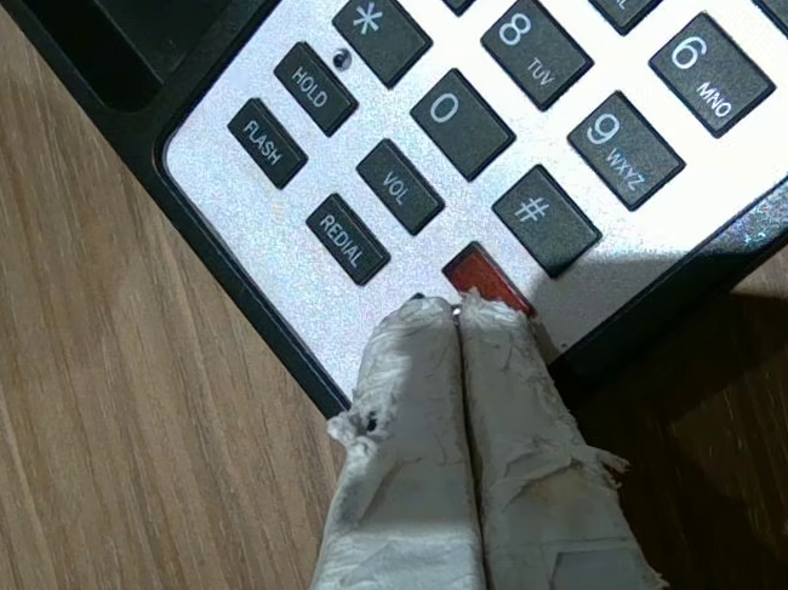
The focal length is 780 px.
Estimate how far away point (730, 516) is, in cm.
15.1
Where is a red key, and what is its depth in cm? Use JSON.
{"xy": [487, 279], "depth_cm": 12.6}
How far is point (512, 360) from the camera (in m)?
0.103
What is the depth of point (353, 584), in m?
0.079
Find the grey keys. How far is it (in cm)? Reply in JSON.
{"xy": [542, 55], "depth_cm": 11.8}
